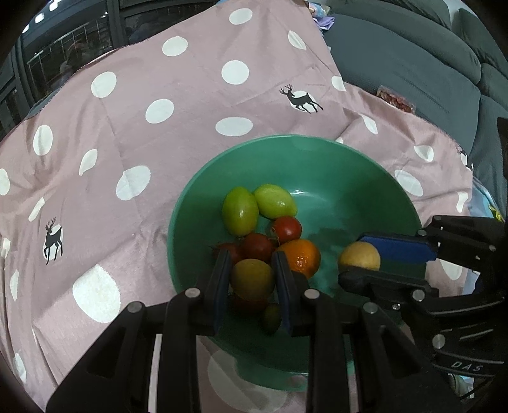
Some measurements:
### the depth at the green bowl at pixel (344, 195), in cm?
approx. 21 cm

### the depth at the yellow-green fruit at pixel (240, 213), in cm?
approx. 19 cm

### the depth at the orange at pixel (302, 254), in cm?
approx. 16 cm

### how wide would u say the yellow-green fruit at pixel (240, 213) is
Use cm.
approx. 4 cm

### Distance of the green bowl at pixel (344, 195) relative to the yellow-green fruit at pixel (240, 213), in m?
approx. 0.12 m

